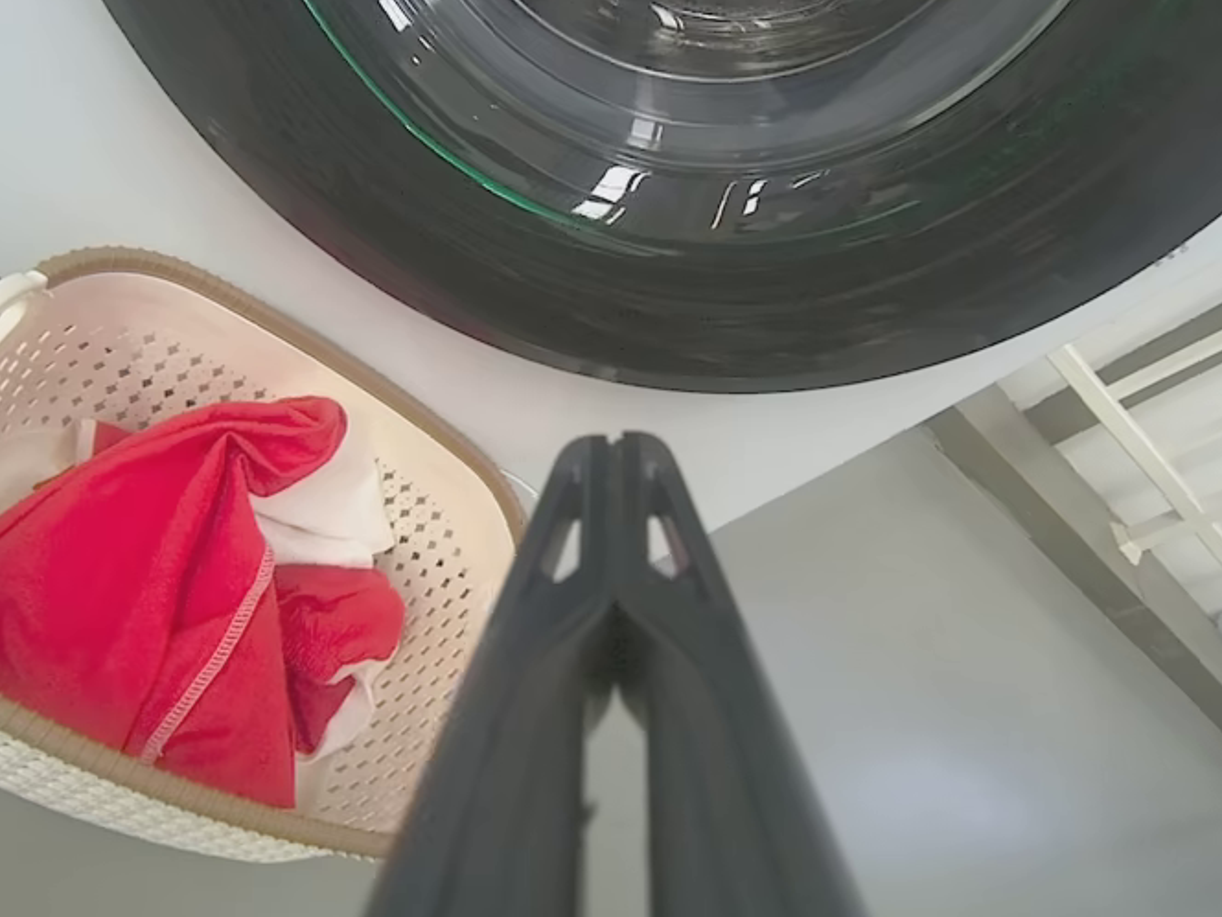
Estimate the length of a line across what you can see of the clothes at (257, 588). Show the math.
Physical size ~ 19.9 cm
Endpoints: (30, 493), (396, 647)
Apparent size = sqrt((396 - 30)**2 + (647 - 493)**2) = 397 px
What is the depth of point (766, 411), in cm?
49.9
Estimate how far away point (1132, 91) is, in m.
0.330
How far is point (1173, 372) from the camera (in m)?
1.626
